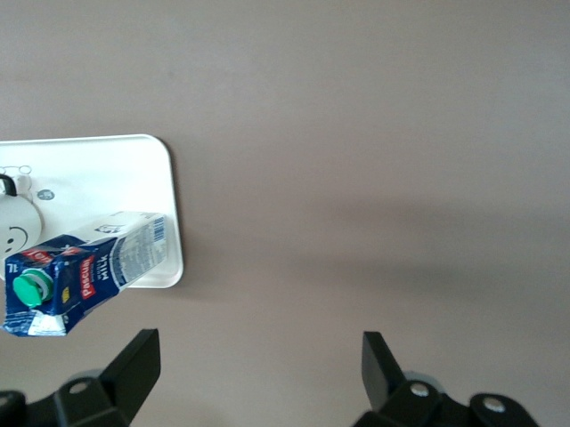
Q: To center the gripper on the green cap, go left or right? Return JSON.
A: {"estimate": "left"}
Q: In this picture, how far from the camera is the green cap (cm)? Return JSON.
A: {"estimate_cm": 29.8}
